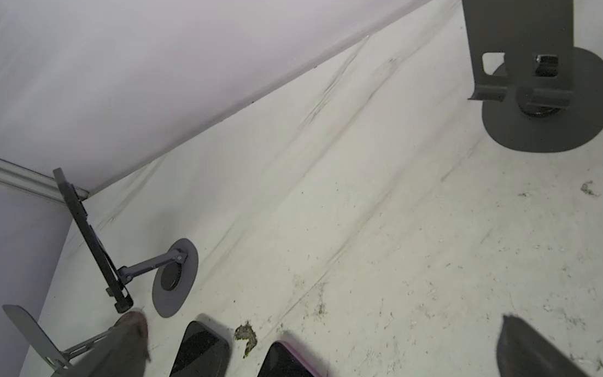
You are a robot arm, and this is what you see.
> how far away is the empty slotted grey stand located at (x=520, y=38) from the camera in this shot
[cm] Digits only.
20.3
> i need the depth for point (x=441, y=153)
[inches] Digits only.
11.8
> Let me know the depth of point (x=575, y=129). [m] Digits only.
0.241
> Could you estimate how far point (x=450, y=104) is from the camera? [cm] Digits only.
30.8
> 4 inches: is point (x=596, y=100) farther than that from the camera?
Yes.
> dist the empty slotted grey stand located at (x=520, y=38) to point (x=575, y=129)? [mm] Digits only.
82
